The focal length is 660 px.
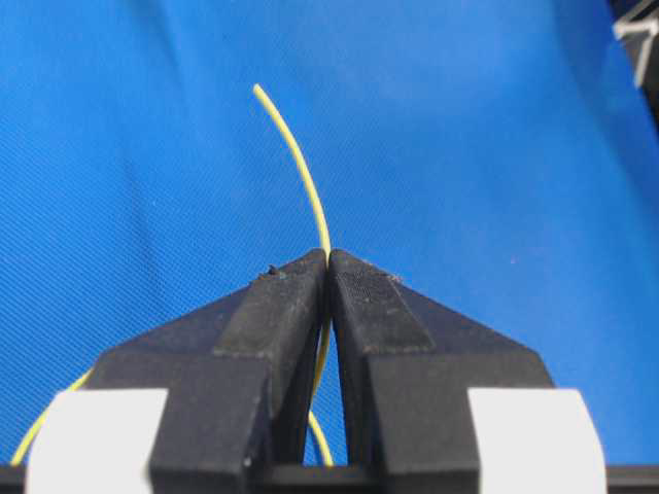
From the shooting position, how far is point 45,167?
21.3 cm

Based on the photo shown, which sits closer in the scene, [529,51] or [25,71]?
[25,71]

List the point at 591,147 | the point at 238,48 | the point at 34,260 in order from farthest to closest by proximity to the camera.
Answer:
the point at 591,147
the point at 238,48
the point at 34,260

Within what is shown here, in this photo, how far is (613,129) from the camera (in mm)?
265

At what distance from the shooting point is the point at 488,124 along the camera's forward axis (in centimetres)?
25.3

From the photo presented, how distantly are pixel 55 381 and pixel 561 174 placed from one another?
0.645ft

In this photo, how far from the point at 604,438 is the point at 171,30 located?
21.3 centimetres

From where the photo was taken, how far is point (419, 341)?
0.098 metres

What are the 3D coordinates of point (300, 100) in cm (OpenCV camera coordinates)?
(-0.7, -5.2, 23.8)

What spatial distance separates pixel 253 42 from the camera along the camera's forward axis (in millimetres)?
238

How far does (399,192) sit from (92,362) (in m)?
0.119

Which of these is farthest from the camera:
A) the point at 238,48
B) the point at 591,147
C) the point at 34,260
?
the point at 591,147

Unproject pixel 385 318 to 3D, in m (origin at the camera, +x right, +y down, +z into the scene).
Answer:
(0.011, 0.013, 0.109)

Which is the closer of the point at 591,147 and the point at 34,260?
the point at 34,260

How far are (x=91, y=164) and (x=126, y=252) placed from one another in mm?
32

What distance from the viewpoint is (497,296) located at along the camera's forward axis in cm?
23.8

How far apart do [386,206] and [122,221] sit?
0.092 m

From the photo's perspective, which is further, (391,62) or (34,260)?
(391,62)

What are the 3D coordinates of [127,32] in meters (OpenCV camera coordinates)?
(-0.067, -0.073, 0.228)

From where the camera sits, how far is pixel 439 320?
107 millimetres

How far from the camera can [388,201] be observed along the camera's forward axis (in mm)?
237

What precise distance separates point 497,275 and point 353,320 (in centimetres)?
14.5

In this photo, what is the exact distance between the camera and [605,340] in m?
0.244
